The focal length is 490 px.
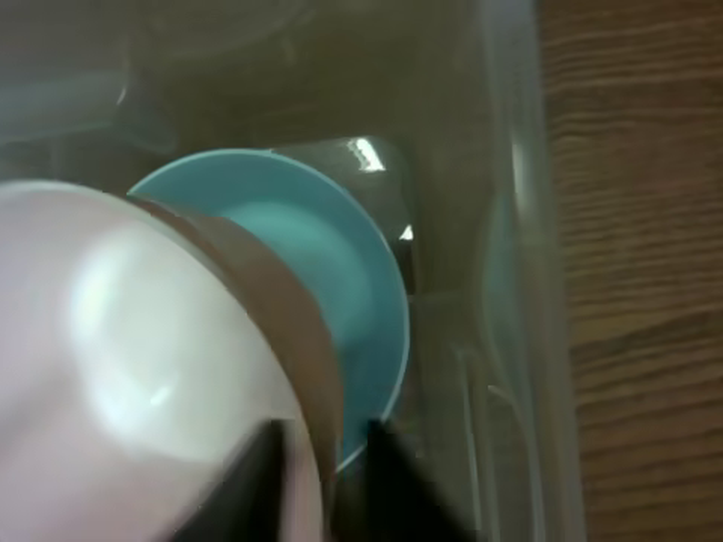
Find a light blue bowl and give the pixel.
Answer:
(335, 256)

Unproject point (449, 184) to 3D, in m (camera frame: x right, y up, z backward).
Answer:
(0.039, 0.039, -0.226)

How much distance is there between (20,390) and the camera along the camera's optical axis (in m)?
0.122

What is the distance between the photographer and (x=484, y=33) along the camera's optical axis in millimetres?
224

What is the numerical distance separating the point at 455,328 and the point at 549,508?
0.290 ft

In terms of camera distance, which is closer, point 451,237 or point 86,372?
point 86,372

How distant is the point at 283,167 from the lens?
0.159m

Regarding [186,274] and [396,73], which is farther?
[396,73]

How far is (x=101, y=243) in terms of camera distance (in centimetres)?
12.0

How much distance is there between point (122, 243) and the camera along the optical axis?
121mm

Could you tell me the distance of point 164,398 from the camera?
0.432ft

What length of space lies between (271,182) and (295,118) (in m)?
0.078

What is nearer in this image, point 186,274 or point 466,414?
point 186,274

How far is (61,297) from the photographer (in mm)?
123

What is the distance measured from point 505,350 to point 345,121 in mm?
127

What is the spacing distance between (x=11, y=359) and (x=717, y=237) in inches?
10.41

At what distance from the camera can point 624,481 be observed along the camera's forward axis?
0.729 feet

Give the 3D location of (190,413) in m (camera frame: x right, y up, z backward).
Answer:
(-0.047, -0.040, -0.132)
